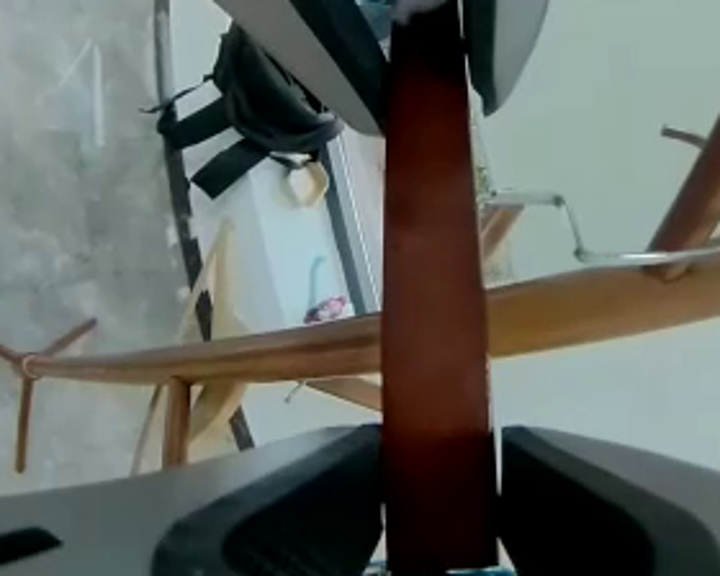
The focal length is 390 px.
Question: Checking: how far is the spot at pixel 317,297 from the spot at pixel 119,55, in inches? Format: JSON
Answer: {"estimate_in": 40.8}

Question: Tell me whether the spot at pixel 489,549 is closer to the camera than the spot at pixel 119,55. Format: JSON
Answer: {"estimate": true}

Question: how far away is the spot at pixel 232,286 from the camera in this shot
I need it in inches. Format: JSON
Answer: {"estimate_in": 15.8}

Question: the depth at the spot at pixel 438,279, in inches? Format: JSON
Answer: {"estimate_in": 4.6}

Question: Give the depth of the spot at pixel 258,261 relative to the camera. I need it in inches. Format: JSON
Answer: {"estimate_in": 40.5}

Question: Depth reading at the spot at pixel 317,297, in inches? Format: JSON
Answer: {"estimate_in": 46.5}

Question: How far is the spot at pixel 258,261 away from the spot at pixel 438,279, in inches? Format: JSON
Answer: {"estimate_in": 37.7}

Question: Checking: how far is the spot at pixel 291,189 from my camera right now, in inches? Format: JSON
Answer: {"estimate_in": 43.9}

